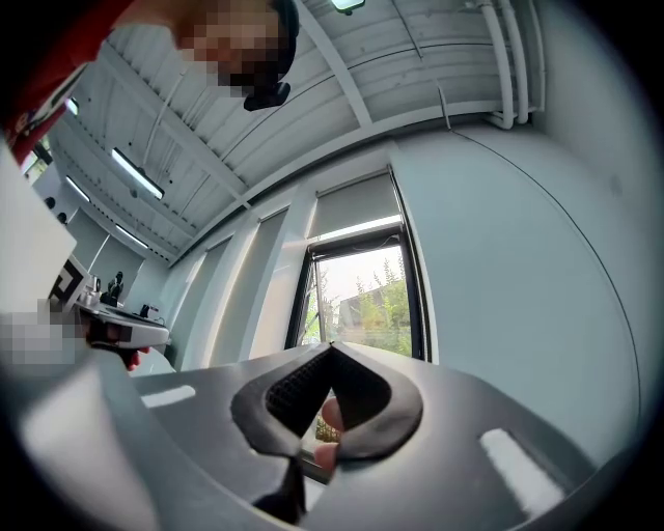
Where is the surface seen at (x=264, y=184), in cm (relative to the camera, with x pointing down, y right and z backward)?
(-95.0, -76.3, -161.8)

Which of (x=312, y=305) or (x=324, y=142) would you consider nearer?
(x=312, y=305)

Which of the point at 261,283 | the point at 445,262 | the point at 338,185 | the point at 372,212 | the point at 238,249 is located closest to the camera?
the point at 445,262

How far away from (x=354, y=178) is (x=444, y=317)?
1.36 metres

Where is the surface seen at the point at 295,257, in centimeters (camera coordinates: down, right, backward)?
(-6.0, -24.4, -107.4)

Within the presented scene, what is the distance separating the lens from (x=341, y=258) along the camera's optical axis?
3.961 feet

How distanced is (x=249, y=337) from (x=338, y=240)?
815mm

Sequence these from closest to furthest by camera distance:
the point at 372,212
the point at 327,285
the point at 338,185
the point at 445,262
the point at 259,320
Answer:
the point at 445,262, the point at 259,320, the point at 372,212, the point at 327,285, the point at 338,185

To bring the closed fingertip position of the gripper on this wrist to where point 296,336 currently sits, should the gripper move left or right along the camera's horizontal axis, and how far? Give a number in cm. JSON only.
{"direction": "left", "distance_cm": 19.8}

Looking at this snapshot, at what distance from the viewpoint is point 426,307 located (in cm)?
59.9

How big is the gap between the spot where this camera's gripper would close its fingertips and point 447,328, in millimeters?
431

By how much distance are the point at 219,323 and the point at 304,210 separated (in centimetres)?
129.5

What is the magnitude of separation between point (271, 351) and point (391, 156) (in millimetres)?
1476

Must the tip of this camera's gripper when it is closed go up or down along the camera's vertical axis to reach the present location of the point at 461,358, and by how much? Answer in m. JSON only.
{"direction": "down", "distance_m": 0.185}

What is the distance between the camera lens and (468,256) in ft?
1.38

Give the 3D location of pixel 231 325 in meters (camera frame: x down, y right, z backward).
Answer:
(0.499, -0.834, -1.167)

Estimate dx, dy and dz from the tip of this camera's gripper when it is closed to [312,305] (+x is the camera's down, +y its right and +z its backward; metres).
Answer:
(0.239, -0.124, -1.049)

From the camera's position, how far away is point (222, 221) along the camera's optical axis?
2.31 metres

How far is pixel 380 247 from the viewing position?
3.405 ft

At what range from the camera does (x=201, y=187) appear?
6.055 feet

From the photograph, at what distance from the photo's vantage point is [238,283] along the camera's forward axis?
4.725 ft

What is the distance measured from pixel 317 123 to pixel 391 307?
171.3 centimetres

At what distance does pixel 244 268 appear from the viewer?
1.53 meters

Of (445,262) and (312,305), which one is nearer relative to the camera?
(445,262)

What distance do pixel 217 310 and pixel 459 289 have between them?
5.598ft

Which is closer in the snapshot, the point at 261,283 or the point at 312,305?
the point at 261,283

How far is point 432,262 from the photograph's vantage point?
47.5 centimetres
